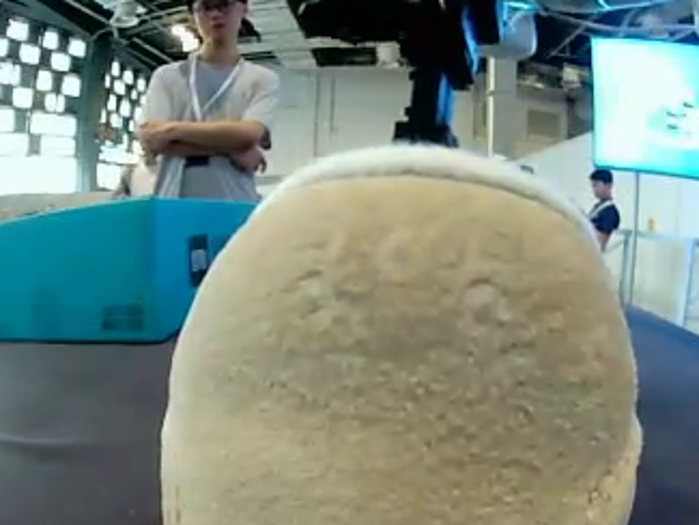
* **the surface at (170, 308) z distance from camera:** 17 inches.
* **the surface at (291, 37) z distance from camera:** 232 inches.
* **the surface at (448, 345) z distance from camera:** 2 inches.
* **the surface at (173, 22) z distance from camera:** 215 inches.
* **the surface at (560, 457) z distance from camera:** 2 inches.
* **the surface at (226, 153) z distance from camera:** 51 inches.
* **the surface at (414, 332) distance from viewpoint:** 2 inches.
